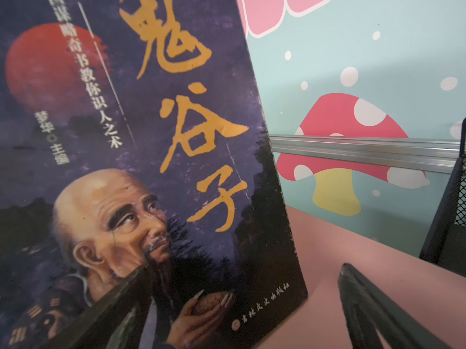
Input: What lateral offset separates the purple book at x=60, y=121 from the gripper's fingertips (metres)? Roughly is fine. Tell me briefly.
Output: Close to 0.07 metres left.
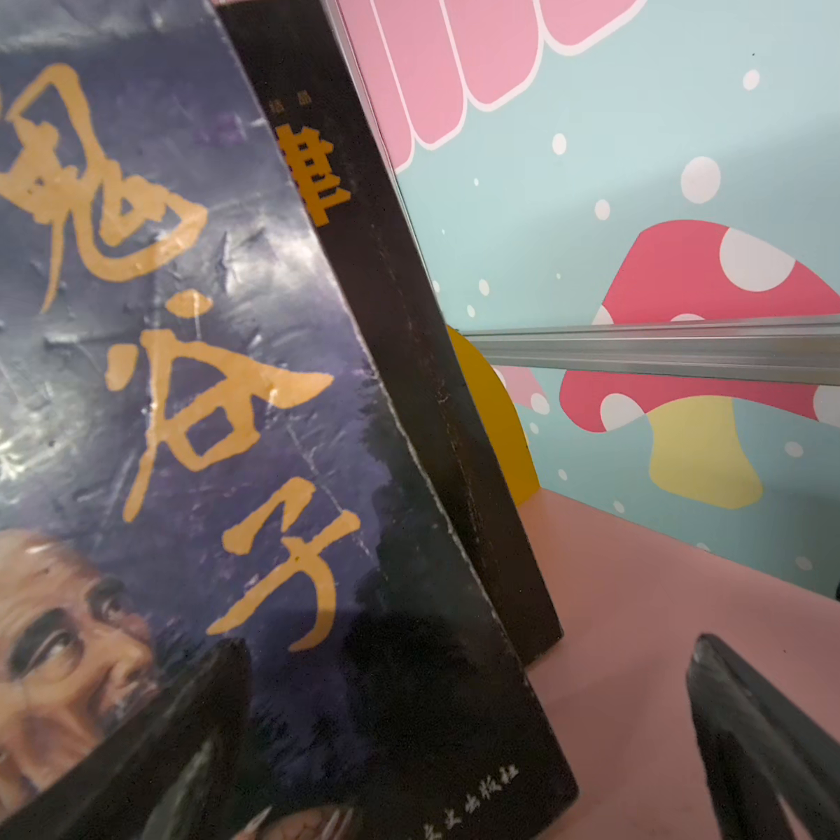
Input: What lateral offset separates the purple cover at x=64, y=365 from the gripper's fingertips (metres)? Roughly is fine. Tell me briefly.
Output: Close to 0.08 metres left.
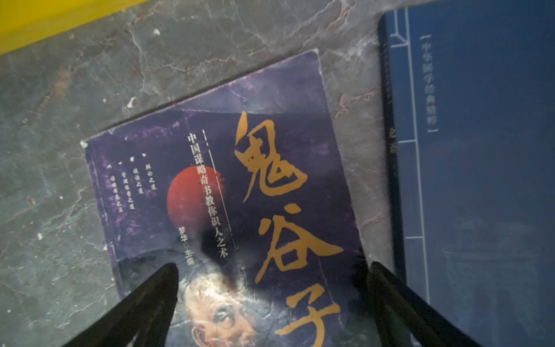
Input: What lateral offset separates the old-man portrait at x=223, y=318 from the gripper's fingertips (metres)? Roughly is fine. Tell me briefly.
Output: Close to 0.03 metres left.
